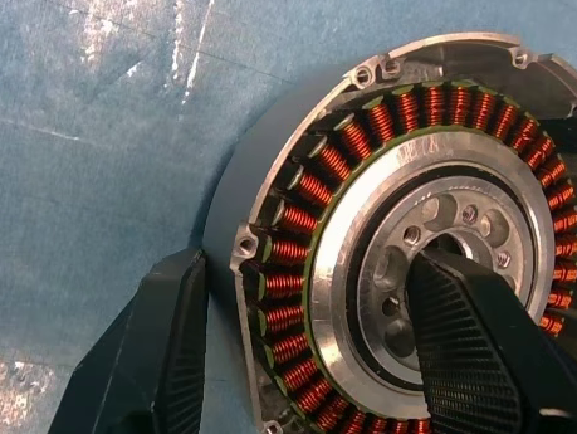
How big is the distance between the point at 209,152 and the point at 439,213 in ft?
0.166

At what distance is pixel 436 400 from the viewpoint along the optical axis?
8.8cm

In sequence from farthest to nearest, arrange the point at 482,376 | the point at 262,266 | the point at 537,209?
1. the point at 537,209
2. the point at 262,266
3. the point at 482,376

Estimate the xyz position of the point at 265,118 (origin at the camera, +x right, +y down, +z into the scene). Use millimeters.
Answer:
(-5, -21, 105)

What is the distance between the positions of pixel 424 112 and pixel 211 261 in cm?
5.0

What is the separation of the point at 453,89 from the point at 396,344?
0.052 metres

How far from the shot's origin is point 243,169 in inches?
3.84

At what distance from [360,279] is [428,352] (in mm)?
18

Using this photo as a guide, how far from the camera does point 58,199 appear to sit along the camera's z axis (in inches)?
3.90

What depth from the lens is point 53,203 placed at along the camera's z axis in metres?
0.099

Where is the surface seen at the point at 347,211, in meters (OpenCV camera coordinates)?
(0.011, -0.001, 0.095)

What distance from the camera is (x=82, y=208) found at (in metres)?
0.101

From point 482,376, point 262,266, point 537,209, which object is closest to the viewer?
point 482,376

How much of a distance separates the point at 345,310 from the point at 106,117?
63 millimetres

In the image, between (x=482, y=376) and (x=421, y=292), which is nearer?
(x=482, y=376)

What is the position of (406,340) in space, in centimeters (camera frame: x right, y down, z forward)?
(2.4, 2.5, 10.4)

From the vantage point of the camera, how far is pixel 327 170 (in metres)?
0.093

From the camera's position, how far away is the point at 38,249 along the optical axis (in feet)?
0.323

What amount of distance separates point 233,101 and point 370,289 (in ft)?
0.167

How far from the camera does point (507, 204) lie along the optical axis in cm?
10.8

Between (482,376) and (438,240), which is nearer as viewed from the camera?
(482,376)

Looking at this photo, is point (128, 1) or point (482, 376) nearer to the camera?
point (482, 376)

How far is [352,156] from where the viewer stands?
0.094 m
